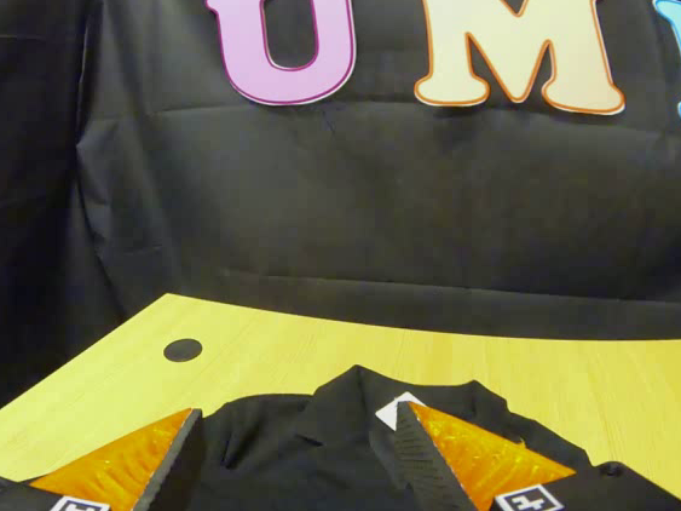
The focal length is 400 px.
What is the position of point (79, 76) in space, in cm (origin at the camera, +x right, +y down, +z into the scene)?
(-53.6, -44.8, 63.6)

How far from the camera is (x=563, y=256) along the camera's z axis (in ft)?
1.91

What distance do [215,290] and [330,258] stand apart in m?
0.26

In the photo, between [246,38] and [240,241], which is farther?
[240,241]

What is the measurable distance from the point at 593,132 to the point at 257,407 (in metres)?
0.62

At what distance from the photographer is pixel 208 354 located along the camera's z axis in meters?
0.46

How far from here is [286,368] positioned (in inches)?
17.22

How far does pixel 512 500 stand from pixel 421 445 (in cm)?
4.6

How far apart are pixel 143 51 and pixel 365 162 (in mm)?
535

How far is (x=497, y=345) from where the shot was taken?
454mm

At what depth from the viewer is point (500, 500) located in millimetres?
69

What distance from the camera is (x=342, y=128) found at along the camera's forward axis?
23.86 inches

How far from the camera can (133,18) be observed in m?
0.62

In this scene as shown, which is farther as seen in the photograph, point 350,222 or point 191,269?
point 191,269

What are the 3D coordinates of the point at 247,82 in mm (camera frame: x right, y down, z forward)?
(-151, -342, 620)

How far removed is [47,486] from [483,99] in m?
0.64

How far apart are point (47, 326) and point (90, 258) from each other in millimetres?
192

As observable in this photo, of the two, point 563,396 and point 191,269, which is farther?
point 191,269

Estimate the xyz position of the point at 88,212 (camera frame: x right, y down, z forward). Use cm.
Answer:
(-52.8, -11.3, 72.4)

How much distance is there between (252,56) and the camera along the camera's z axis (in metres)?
0.60

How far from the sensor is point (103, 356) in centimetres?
44.7
